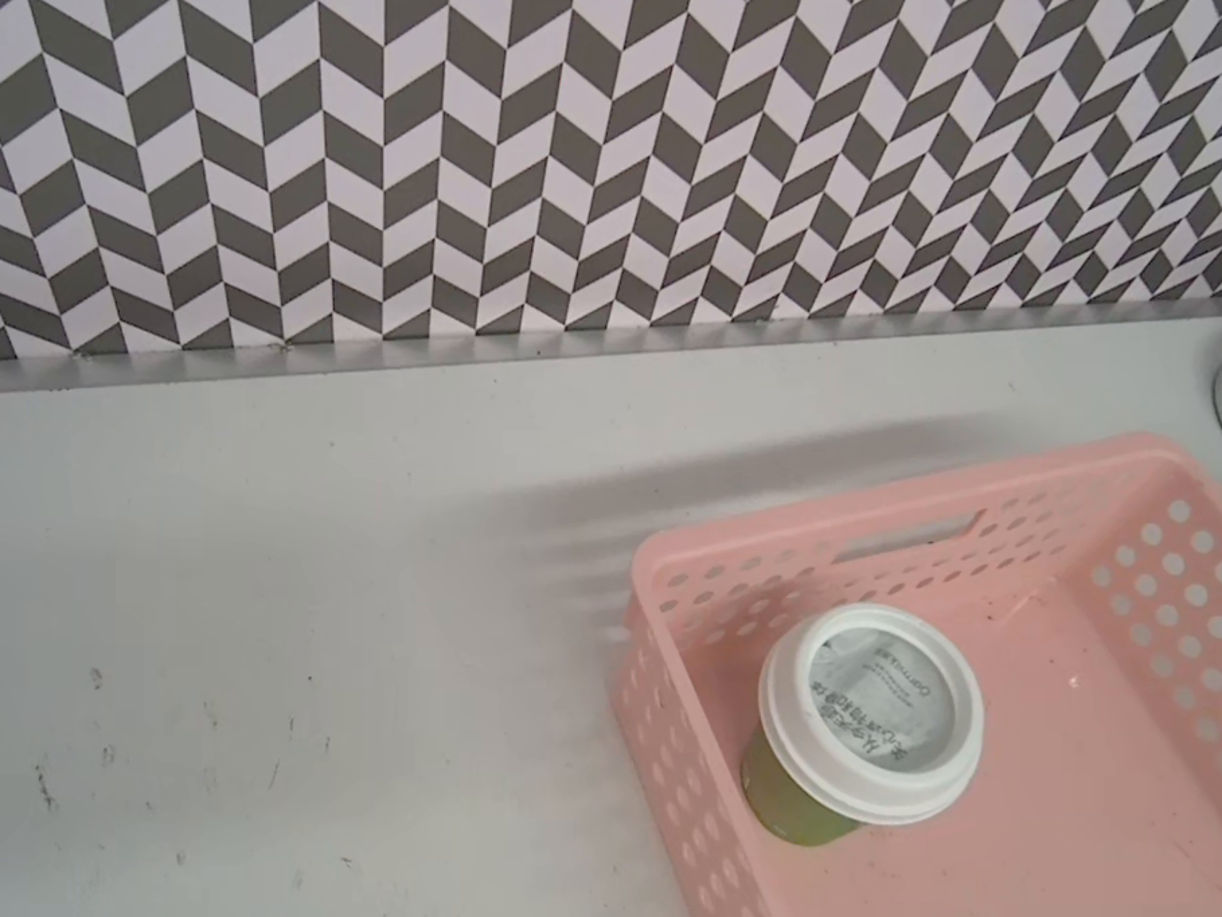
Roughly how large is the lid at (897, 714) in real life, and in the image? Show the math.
Physical size ≈ 7.1 cm
Edges: (761, 714), (982, 714)
Apparent size = 982 - 761 = 221 px
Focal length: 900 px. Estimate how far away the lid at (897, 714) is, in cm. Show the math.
Distance from the camera = focal length * physical size / apparent size = 900 * 7.1 / 221 = 28.9 cm
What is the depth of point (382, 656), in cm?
37.6
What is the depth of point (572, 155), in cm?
42.0
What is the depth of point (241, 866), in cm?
32.3
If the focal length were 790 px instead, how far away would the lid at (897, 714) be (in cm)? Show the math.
Distance from the camera = focal length * physical size / apparent size = 790 * 7.1 / 221 = 25.4 cm
